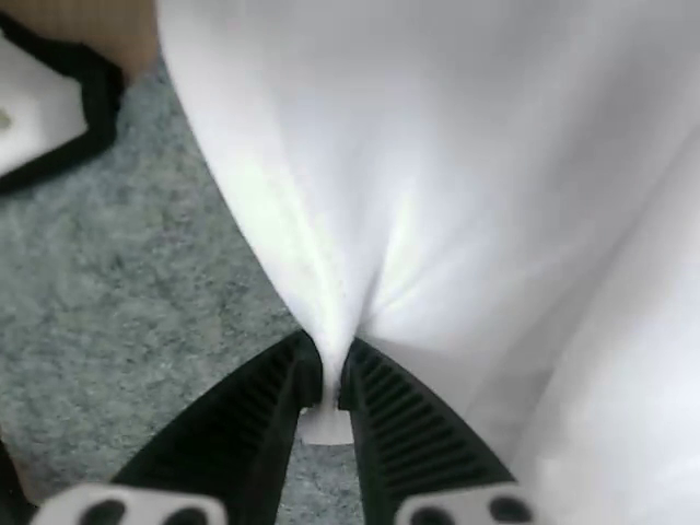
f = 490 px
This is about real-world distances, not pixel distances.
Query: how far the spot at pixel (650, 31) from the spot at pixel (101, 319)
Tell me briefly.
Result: They're about 12.4 centimetres apart.
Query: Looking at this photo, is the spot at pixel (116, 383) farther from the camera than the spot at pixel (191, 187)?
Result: yes
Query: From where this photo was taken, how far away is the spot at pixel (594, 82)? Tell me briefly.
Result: 9.3 centimetres.
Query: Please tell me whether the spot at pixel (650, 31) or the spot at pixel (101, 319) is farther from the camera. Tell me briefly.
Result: The spot at pixel (101, 319) is farther.
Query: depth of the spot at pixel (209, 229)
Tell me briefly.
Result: Looks like 10.1 centimetres.
